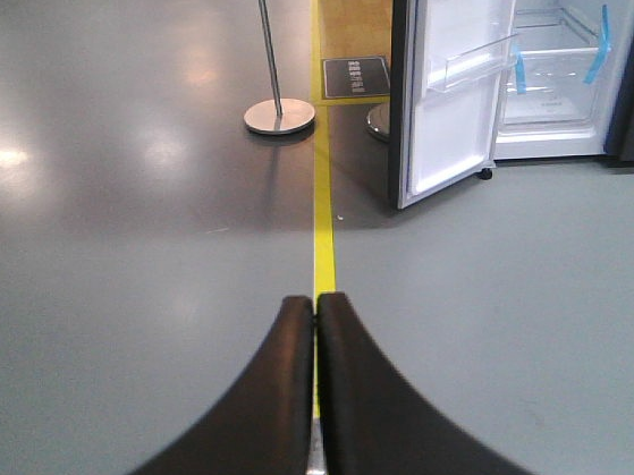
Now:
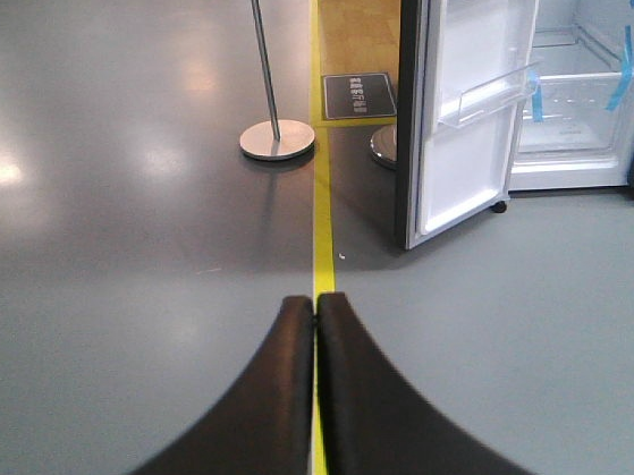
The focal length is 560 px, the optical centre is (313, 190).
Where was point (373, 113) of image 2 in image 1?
[370, 93]
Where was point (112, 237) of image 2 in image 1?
[126, 202]
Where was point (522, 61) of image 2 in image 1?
[504, 34]
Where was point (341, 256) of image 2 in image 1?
[340, 218]
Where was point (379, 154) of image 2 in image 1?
[375, 129]
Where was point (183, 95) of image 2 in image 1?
[188, 77]
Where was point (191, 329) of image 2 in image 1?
[201, 279]
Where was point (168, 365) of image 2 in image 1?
[182, 309]
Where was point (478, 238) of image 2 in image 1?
[465, 201]
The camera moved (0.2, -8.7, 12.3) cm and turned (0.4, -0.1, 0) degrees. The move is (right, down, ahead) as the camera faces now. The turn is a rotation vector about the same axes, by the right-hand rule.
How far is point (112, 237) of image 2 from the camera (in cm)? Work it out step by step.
In image 1: (126, 202)
Lens distortion: small
With the camera's turn undone = (126, 202) rotated by (-0.4, 0.1, 0) degrees = (127, 206)
Shift in y = 206 - 237 = -31 px
Pixels from centre = 206 - 190 = 16 px
Depth = (focal length · move down - pixels from centre · move ahead) / shift = (560 · (-8.7) - 16 · 12.3) / (-31) = (-4872 - 196.8) / (-31) = -5068.8 / (-31) = 163.5 cm
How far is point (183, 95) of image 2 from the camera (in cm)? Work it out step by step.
In image 1: (188, 77)
Lens distortion: small
With the camera's turn undone = (188, 77) rotated by (-0.4, 0.1, 0) degrees = (189, 81)
Shift in y = 81 - 95 = -14 px
Pixels from centre = 81 - 190 = -109 px
Depth = (focal length · move down - pixels from centre · move ahead) / shift = (560 · (-8.7) - (-109) · 12.3) / (-14) = (-4872 - (-1340.7)) / (-14) = -3531.3 / (-14) = 252.2 cm
